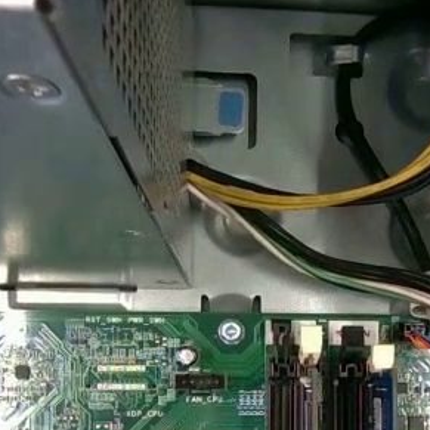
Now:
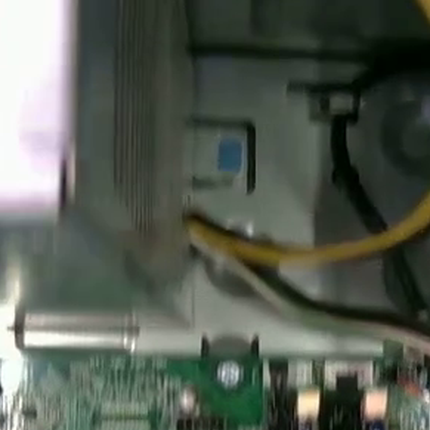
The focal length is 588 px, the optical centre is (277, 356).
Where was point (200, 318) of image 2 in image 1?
[199, 276]
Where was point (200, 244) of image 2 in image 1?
[199, 194]
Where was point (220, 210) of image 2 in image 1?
[222, 164]
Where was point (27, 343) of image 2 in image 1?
[20, 301]
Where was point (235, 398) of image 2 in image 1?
[236, 355]
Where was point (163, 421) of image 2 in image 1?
[161, 381]
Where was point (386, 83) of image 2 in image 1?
[392, 36]
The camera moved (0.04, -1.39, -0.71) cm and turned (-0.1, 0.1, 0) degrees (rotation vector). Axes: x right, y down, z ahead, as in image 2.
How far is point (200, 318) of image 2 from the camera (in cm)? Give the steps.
In image 1: (199, 276)
Lens distortion: small
Without the rotation = (199, 276) rotated by (0.1, -0.1, 0) degrees = (198, 275)
Shift in y = 275 - 318 = -43 px
Pixels from centre = 275 - 356 = -81 px
Depth = (focal length · move down - pixels from centre · move ahead) / shift = (588 · (-1.39) - (-81) · (-0.71)) / (-43) = (-817.32 - 57.51) / (-43) = -874.83 / (-43) = 20.3 cm
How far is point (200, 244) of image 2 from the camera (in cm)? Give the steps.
In image 1: (199, 194)
Lens distortion: small
Without the rotation = (199, 194) rotated by (0.1, -0.1, 0) degrees = (198, 193)
Shift in y = 193 - 244 = -51 px
Pixels from centre = 193 - 356 = -163 px
Depth = (focal length · move down - pixels from centre · move ahead) / shift = (588 · (-1.39) - (-163) · (-0.71)) / (-51) = (-817.32 - 115.73) / (-51) = -933.05 / (-51) = 18.3 cm
